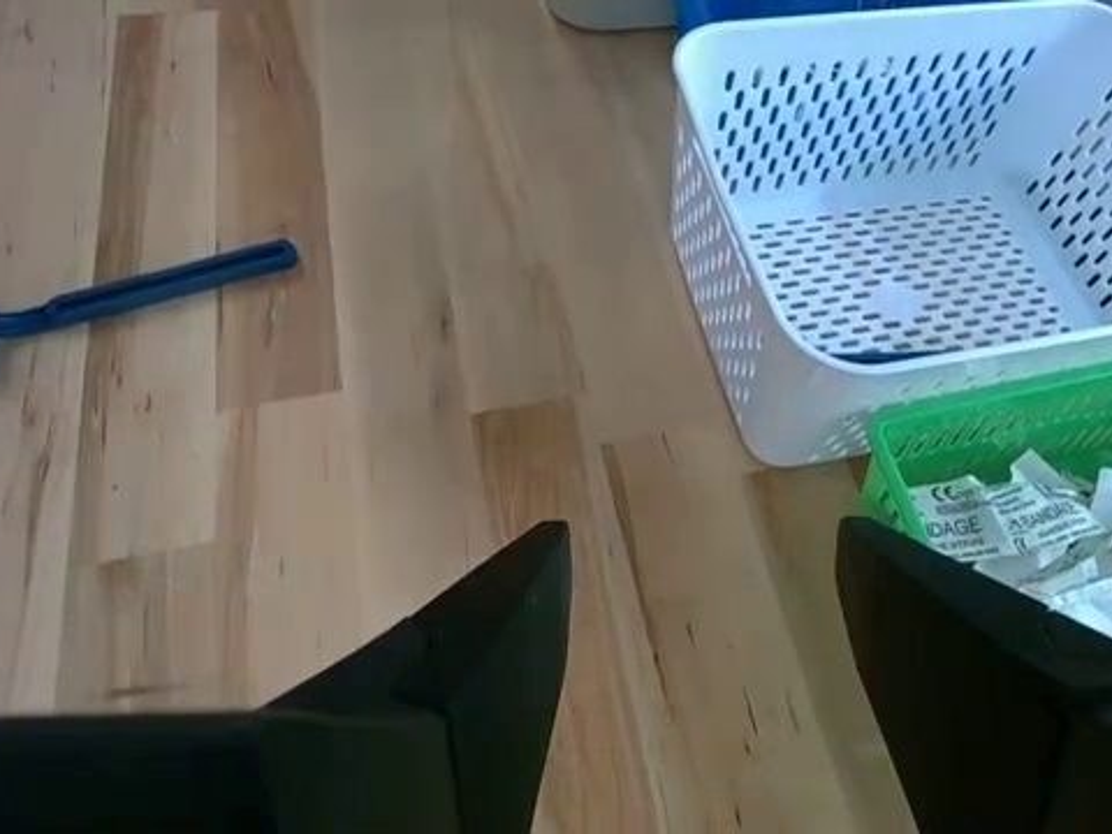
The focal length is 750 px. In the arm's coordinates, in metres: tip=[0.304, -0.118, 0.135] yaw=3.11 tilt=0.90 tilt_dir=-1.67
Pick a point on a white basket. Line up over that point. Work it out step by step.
White basket: at (978, 211)
Where the gripper would land: (638, 716)
Error right in the picture ≈ 0.159 m
Error up in the picture ≈ 0.224 m
Picture right, in the arm's axes = (cos(yaw), sin(yaw)) = (cos(3.11), sin(3.11)) = (-1.000, 0.032)
Picture up, in the arm's axes = (-sin(yaw), cos(yaw)) = (-0.032, -1.000)
Move = error right × picture right + error up × picture up = 0.159 × (-1.000, 0.032) + 0.224 × (-0.032, -1.000) = (-0.166, -0.219) m
Target = tip + move = (0.304, -0.118) + (-0.166, -0.219) = (0.138, -0.337) m
Length of the move = √((-0.166)² + (-0.219)²) = 0.275 m
Already lined up (within 0.02 m)? 0.275 ≥ 0.02, so no
